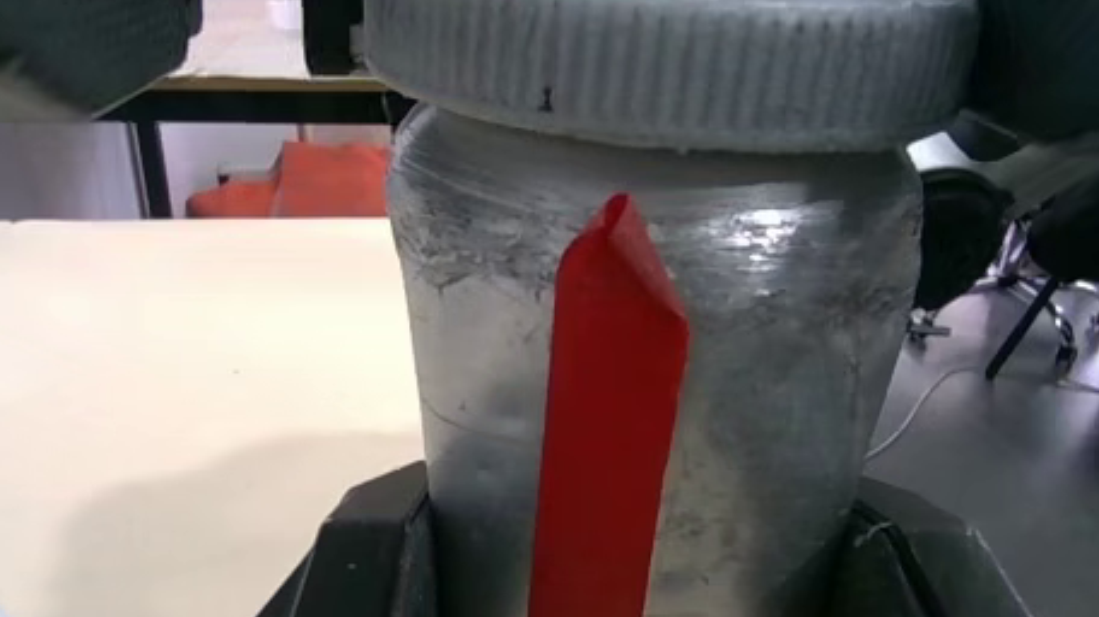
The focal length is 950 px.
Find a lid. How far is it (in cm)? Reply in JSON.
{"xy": [673, 32], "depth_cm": 5.8}
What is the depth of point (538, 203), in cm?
6.5
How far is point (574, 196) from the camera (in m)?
0.06
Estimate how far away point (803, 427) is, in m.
0.07
